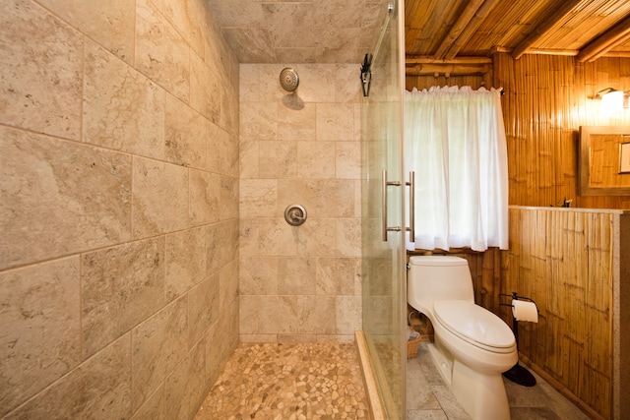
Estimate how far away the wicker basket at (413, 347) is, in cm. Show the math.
Endpoints: (414, 338), (413, 358)
Actual size ~ 15.6 cm
Apparent size = sqrt((414 - 413)**2 + (358 - 338)**2) = 20 px
Focal length ~ 230 px
Distance from the camera = focal length * actual size / apparent size = 230 * 15.6 / 20 = 179.4 cm
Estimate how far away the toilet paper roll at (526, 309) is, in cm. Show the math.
Endpoints: (512, 311), (537, 311)
Actual size ~ 17.8 cm
Apparent size = 537 - 512 = 25 px
Distance from the camera = focal length * actual size / apparent size = 230 * 17.8 / 25 = 163.8 cm
